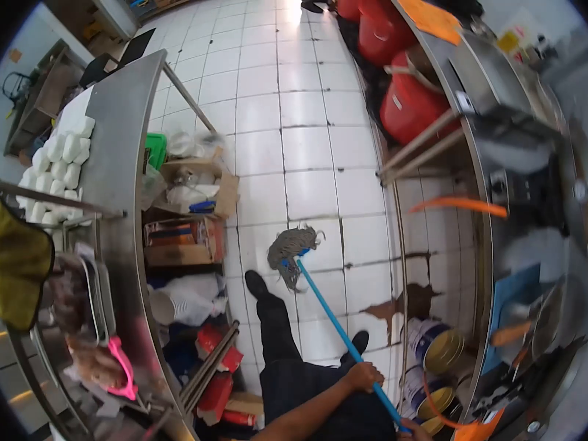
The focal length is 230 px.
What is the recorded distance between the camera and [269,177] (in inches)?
53.23

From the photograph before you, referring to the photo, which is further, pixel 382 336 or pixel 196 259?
pixel 382 336

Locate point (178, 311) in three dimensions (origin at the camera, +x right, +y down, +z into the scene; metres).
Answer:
(-0.423, 0.324, 0.693)

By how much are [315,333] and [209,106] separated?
5.504ft

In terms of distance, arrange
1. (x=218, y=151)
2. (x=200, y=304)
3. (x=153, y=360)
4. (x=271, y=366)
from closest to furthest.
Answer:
(x=153, y=360) < (x=271, y=366) < (x=200, y=304) < (x=218, y=151)

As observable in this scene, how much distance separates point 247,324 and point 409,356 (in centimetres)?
117.0

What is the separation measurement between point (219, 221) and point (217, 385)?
2.976 feet

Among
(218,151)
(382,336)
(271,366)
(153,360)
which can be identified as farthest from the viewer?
(382,336)

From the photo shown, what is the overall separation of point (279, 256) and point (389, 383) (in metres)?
1.245

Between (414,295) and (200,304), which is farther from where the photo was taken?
(414,295)

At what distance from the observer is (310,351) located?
123.7 cm

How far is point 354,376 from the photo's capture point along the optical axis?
492mm

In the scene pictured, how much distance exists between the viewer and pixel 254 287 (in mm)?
1272

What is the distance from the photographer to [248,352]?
48.46 inches

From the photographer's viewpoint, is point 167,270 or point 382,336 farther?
point 382,336

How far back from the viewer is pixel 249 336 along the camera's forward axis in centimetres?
125.2

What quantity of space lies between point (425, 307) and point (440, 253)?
15.37 inches

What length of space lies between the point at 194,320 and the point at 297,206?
0.857 meters

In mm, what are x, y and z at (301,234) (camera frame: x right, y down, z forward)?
(41, 82, 1283)

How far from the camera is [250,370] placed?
1189mm

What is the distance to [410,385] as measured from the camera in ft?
3.486

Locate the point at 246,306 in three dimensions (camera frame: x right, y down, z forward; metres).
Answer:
(-0.295, 0.519, 1.278)

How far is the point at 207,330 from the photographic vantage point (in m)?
1.029
